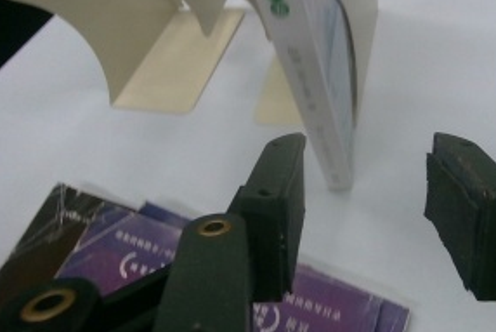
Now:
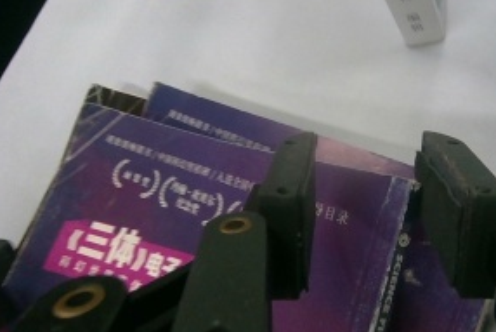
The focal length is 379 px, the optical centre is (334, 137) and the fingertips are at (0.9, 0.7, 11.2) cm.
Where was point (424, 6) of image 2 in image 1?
[342, 170]
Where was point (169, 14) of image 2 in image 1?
[133, 128]
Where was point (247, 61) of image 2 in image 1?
[208, 183]
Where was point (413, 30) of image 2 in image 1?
[333, 182]
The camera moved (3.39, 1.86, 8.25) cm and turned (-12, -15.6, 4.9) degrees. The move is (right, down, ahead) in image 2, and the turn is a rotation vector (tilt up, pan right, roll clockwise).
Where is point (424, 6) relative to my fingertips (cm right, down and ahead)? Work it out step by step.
In image 1: (342, 170)
Lens distortion: small
With the camera's turn undone = (342, 170) rotated by (12, 15.6, -4.9) degrees = (448, 84)
Parallax in y = 84 − 6 = 78 px
Pixels from centre = 84 − 137 = -53 px
Depth = (focal length × move down − pixels from centre × move ahead) ÷ parallax = (379 × 1.86 − (-53) × 8.25) ÷ 78 = (704.94 − (-437.25)) ÷ 78 = 1142.19 ÷ 78 = 14.6 cm
Right of the camera = (x − centre x) × depth ÷ focal length = (424 − 334) × 14.6 ÷ 379 = 3.5 cm
Down from the camera = (y − centre y) × depth ÷ focal length = (6 − 137) × 14.6 ÷ 379 = -5.0 cm
From the fingertips = (right, down, depth) − fingertips = (3.5, -5.0, 14.6) − (0.9, 0.7, 11.2) = (2.6, -5.7, 3.4) cm
Would closing now pinch that exact spot? no
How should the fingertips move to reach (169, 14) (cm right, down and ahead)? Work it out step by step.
In image 1: (133, 128)
Lens distortion: small
With the camera's turn undone = (133, 128) rotated by (12, 15.6, -4.9) degrees = (245, 63)
Parallax in x = 245 − 169 = 76 px
Pixels from centre = 245 − 334 = -89 px
Depth = (focal length × move right − pixels from centre × move ahead) ÷ parallax = (379 × 3.39 − (-89) × 8.25) ÷ 76 = (1284.81 − (-734.25)) ÷ 76 = 2019.06 ÷ 76 = 26.6 cm
Right of the camera = (x − centre x) × depth ÷ focal length = (169 − 334) × 26.6 ÷ 379 = -11.6 cm
Down from the camera = (y − centre y) × depth ÷ focal length = (14 − 137) × 26.6 ÷ 379 = -8.6 cm
From the fingertips = (right, down, depth) − fingertips = (-11.6, -8.6, 26.6) − (0.9, 0.7, 11.2) = (-12.5, -9.3, 15.4) cm
Would closing now pinch that exact spot? no
